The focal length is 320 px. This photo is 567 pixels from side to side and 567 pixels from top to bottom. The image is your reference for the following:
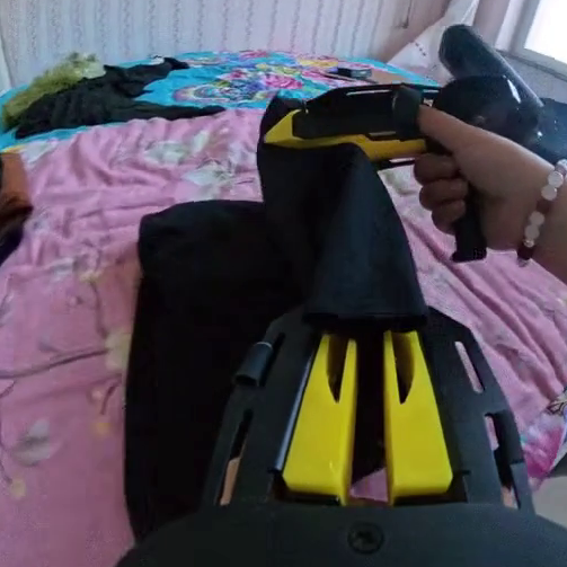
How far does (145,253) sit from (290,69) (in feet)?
4.577

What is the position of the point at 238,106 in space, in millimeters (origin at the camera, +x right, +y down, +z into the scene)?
(-158, -514, 873)

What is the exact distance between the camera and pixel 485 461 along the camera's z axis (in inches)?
2.10

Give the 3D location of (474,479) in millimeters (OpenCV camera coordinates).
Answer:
(38, 43, 51)

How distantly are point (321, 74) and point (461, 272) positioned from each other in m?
1.328

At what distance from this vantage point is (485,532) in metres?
0.037

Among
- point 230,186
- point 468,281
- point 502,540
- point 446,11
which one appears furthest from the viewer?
point 446,11

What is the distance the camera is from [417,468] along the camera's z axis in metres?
0.057

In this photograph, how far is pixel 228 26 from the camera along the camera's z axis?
165.0 centimetres

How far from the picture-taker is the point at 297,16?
5.525 ft

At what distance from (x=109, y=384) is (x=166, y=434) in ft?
0.267

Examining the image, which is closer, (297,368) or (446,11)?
(297,368)

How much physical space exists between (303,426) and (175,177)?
563 mm

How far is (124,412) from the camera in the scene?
0.850 ft

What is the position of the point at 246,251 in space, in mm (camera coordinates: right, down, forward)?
(-43, -35, 363)

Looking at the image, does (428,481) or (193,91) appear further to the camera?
(193,91)

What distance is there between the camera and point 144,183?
530 mm

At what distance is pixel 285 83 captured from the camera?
44.32 inches

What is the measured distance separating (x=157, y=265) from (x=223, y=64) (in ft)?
4.879

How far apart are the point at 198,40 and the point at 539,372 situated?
2305 millimetres

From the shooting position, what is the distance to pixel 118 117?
2.651 ft

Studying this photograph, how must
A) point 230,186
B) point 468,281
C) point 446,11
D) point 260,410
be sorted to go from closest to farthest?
point 260,410
point 468,281
point 230,186
point 446,11
